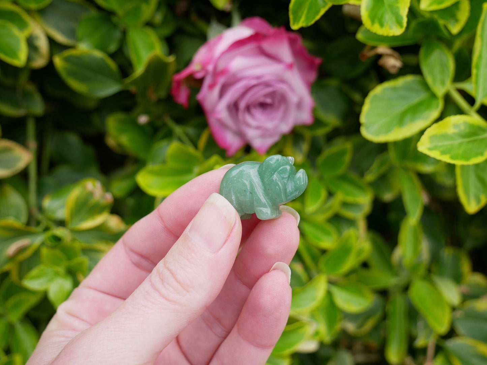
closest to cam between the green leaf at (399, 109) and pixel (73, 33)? When the green leaf at (399, 109) and pixel (73, 33) are compared by distance to the camera, the closer is the green leaf at (399, 109).
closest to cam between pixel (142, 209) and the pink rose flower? When pixel (142, 209) and the pink rose flower are compared by distance to the camera, the closer is the pink rose flower.
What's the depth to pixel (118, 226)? Measured from the camera, pixel (118, 226) is 0.309 m away.
